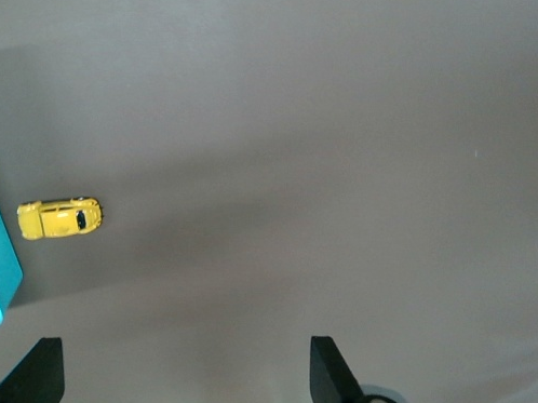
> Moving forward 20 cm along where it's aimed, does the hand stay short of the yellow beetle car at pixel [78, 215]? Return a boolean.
True
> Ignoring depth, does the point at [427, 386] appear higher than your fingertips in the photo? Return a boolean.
False.
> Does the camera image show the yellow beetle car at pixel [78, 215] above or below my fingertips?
Above.
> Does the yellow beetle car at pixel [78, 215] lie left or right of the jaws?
Left.
